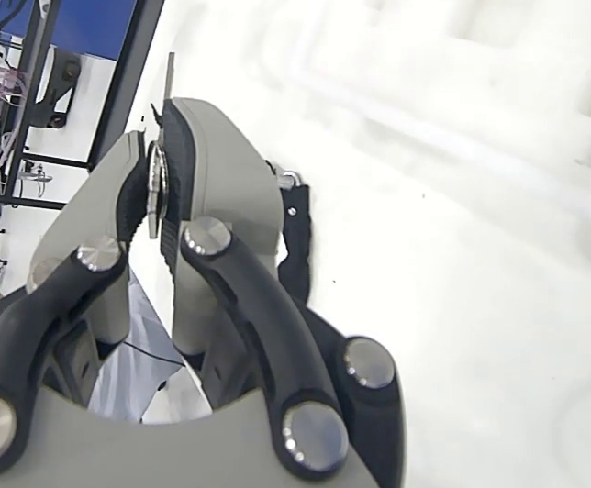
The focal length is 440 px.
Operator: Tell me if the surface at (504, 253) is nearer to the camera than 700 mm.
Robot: yep
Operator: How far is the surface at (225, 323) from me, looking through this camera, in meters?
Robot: around 0.083 m
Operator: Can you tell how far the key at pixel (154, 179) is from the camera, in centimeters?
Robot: around 11.0 cm
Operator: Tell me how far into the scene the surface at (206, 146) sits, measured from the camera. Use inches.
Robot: around 4.0 in
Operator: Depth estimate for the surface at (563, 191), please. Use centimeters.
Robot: around 28.2 cm
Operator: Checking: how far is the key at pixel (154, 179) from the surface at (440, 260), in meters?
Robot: around 0.300 m
